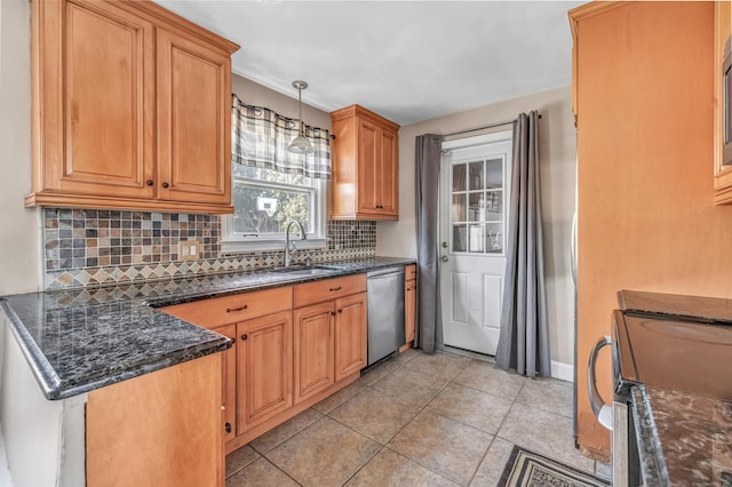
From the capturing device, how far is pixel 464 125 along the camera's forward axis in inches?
126

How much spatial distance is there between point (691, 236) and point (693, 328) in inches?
25.7

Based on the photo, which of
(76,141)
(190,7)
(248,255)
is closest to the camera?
(76,141)

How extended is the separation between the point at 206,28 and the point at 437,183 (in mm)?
2297

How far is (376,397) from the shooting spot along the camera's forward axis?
2.36 meters

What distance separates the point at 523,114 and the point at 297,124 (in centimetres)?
196

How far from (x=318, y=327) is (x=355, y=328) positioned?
1.39ft

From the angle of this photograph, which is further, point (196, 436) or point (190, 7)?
point (190, 7)

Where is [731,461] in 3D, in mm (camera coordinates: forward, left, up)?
(446, -514, -306)

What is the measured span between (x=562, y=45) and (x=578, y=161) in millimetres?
952

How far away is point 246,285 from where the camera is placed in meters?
1.83

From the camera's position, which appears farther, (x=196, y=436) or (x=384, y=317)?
(x=384, y=317)

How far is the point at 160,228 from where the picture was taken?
2.00m

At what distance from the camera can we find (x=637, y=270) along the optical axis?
5.21 feet

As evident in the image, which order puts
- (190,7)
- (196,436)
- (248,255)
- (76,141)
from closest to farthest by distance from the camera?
(196,436), (76,141), (190,7), (248,255)

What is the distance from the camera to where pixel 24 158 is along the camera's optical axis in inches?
60.1

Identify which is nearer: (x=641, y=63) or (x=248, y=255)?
(x=641, y=63)

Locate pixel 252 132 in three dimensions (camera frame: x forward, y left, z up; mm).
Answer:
(2469, 887, 869)

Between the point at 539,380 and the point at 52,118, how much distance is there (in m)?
3.51

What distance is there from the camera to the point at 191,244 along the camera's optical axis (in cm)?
214

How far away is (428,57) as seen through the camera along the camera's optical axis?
224 centimetres

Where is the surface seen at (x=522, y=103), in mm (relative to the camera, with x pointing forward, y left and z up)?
(2855, -1407, 1263)

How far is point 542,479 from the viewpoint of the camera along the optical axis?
157 centimetres
